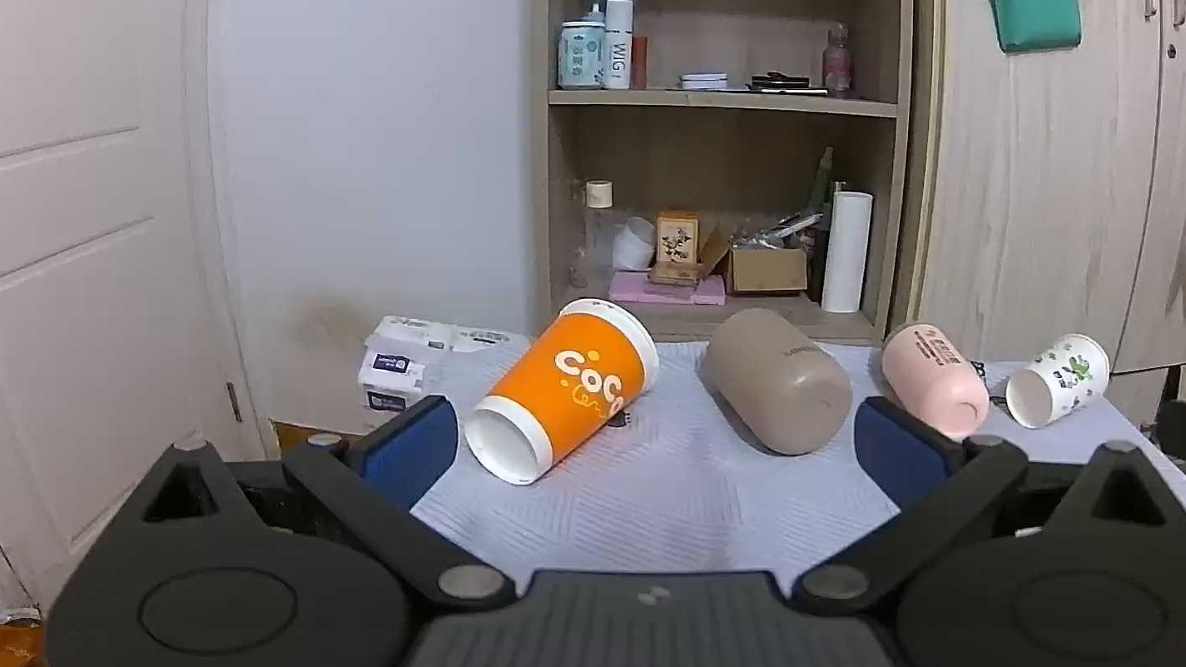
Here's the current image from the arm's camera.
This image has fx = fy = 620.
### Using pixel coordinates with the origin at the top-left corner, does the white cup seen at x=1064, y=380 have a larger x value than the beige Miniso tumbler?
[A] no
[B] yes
B

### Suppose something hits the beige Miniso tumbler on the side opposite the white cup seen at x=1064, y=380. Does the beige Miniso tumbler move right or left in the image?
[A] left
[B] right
B

